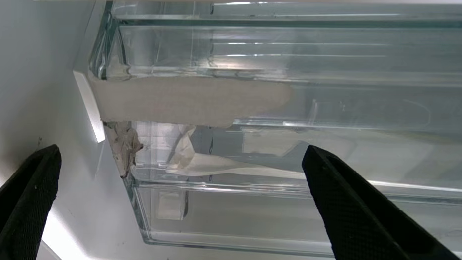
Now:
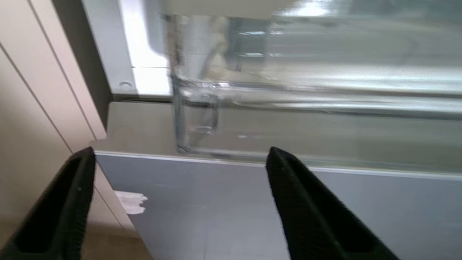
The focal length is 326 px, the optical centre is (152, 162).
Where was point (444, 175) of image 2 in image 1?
out of view
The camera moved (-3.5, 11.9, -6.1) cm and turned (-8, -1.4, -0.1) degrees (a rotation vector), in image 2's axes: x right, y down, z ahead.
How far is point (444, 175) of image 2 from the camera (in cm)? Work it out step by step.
In image 1: out of view, so can't triangulate
Estimated depth: about 27.7 cm
